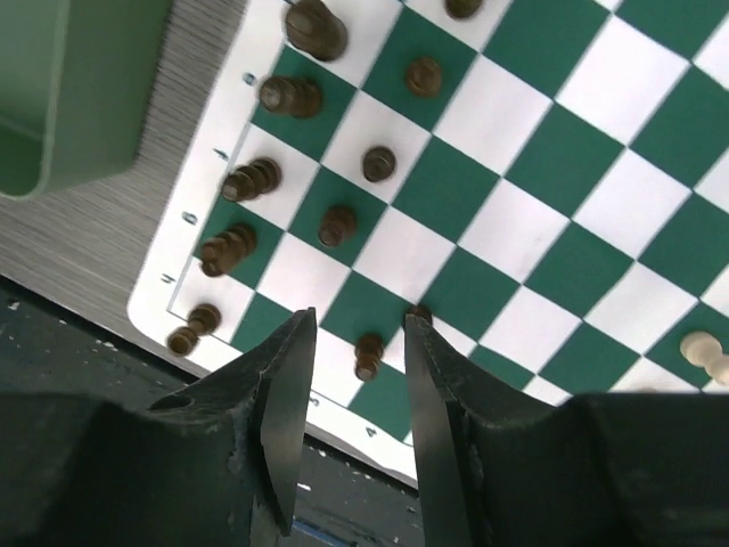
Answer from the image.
Any idea how far the black rail at (375, 501) is from the board at (535, 147)? -> Approx. 0.221 m.
Compared with the black rail at (375, 501), is the dark pawn at (367, 357) farther from the camera? (Y/N) -> N.
Which would the camera see as farther away: the board at (535, 147) or the point at (444, 373)? -> The board at (535, 147).
